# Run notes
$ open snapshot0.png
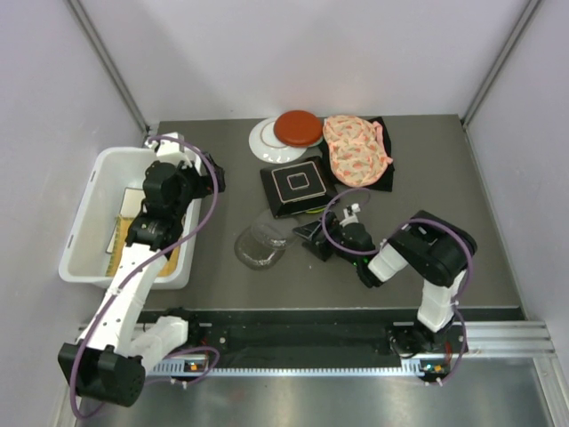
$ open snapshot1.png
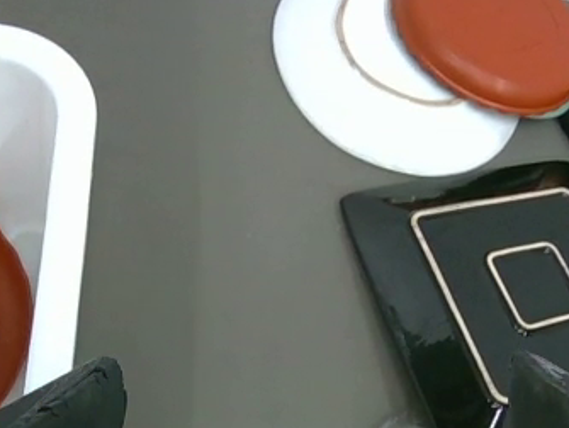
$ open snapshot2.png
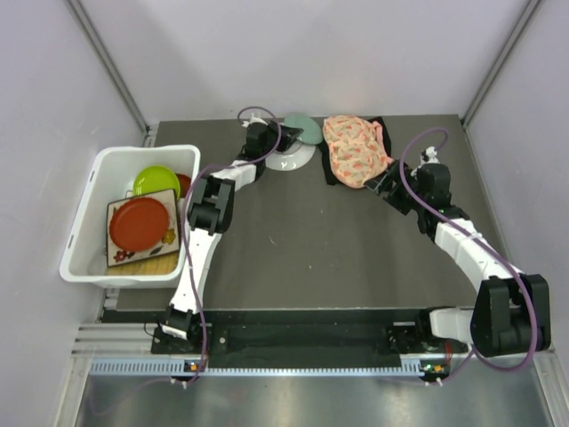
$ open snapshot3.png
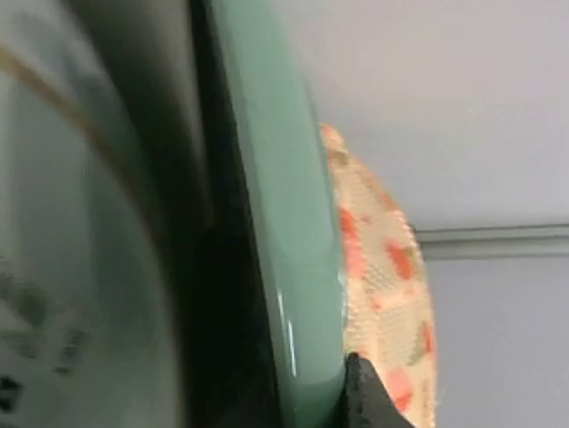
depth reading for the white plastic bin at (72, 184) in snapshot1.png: 277 mm.
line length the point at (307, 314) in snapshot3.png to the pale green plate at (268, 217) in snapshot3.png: 18 mm.
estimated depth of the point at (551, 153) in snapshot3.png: 437 mm.
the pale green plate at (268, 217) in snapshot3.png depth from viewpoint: 110 mm.
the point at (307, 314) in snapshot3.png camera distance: 111 mm.
